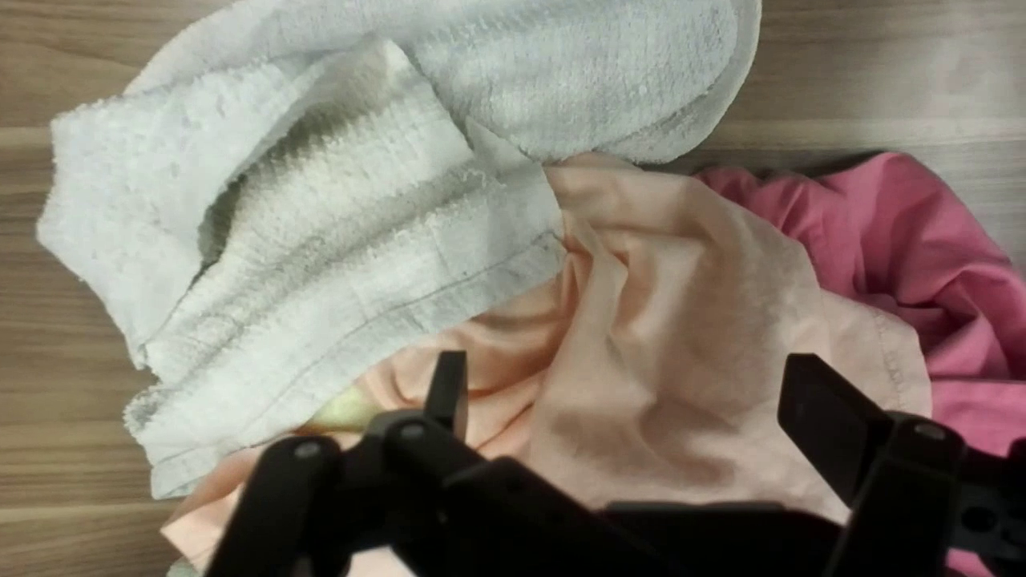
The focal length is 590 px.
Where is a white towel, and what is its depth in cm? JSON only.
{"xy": [268, 283], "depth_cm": 20.9}
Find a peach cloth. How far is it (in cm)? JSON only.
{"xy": [628, 357], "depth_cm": 20.3}
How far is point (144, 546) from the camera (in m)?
0.287
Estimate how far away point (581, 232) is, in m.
0.202
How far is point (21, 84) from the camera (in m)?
0.234
